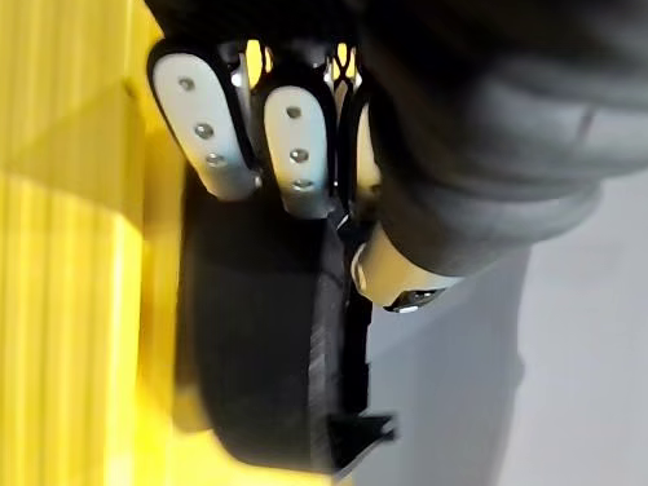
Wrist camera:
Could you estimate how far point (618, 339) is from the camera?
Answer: 63.9cm
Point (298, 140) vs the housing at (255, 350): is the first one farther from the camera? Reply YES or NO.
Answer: NO
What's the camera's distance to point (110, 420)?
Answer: 12.8cm
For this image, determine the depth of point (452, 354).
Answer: 72.3cm
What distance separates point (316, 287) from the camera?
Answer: 12.7cm
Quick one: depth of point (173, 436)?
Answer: 14.3cm
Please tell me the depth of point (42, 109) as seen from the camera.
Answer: 14.3cm
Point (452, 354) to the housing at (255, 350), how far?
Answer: 67.7cm
